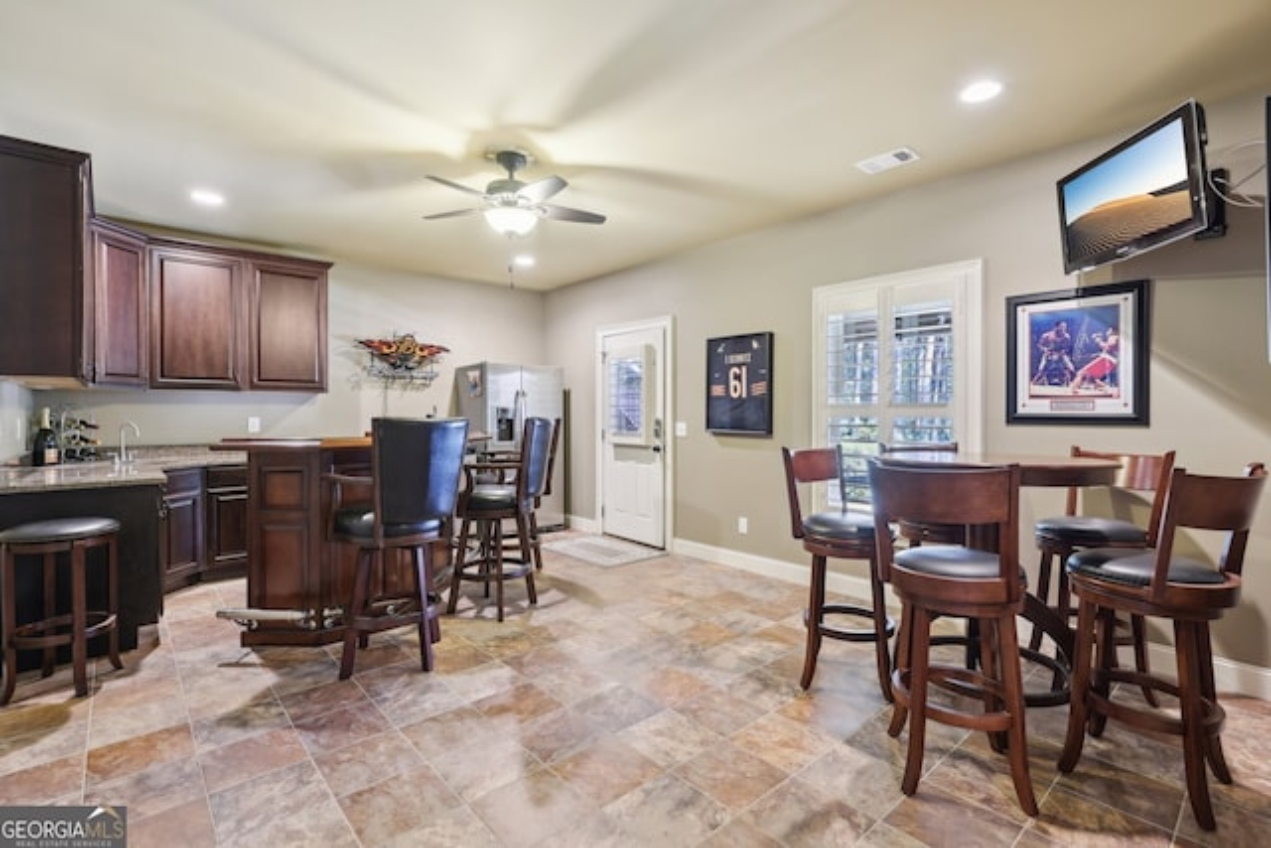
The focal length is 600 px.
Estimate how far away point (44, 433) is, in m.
3.96
